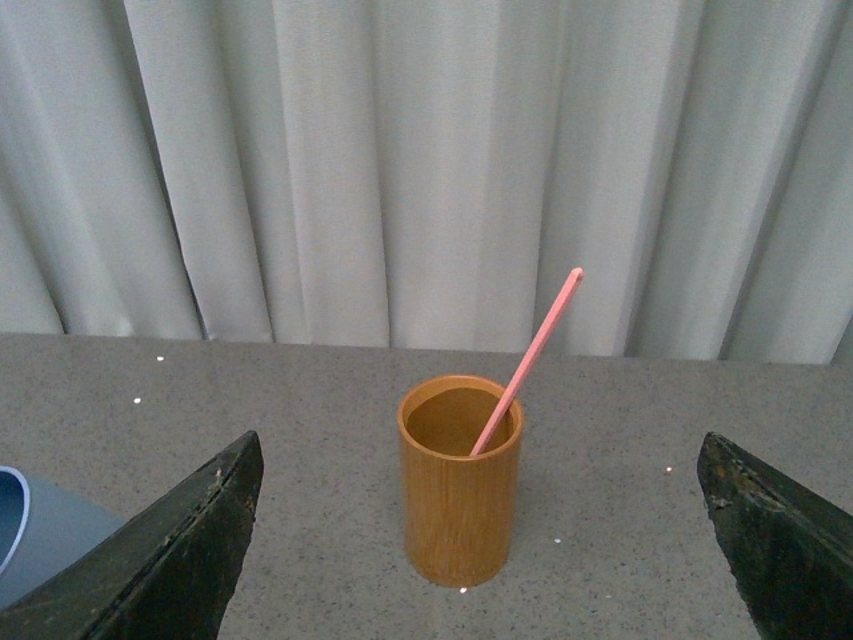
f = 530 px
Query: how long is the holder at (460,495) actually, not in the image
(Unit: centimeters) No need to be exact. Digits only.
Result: 15
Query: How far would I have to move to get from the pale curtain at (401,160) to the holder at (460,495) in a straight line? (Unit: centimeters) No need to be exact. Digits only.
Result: 35
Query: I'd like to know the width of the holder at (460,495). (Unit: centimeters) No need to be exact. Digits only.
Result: 7
